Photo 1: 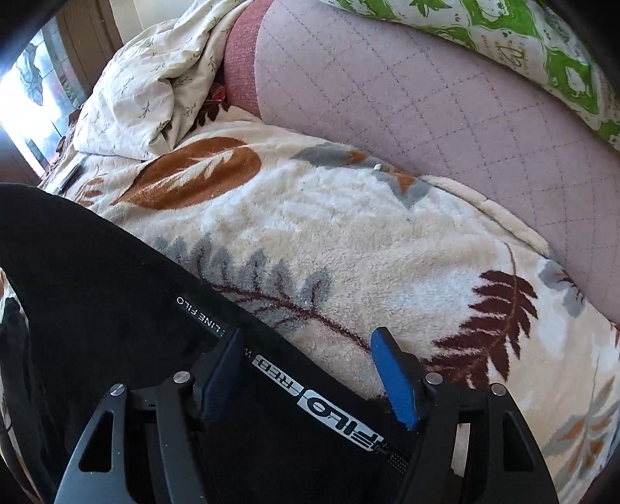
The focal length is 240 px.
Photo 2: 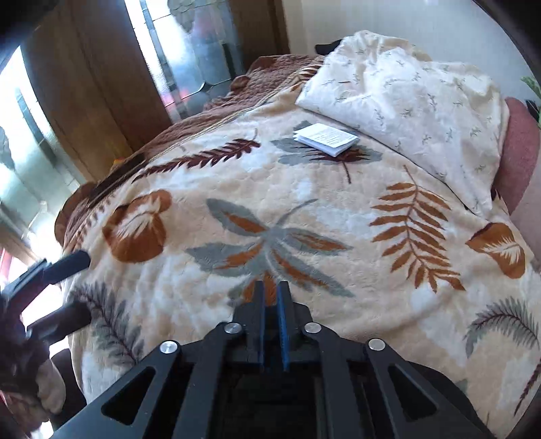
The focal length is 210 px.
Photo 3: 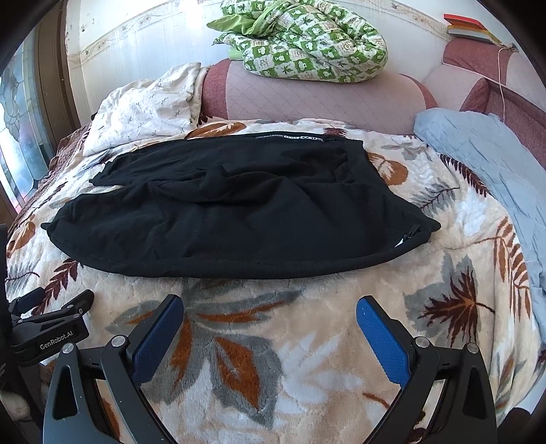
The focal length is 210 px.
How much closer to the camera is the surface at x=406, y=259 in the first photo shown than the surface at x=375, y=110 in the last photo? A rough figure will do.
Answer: 329 mm
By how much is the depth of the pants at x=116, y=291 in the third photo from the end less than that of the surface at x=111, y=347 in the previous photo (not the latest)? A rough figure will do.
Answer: 26 mm
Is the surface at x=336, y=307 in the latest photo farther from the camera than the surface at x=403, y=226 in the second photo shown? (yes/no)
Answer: no
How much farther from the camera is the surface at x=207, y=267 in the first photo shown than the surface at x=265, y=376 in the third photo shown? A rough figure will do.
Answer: 32 mm
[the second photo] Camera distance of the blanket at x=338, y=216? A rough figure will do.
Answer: 215 mm
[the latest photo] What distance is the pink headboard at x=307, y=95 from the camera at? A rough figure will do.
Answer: 475 mm
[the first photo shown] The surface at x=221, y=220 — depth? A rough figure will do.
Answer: 163 mm
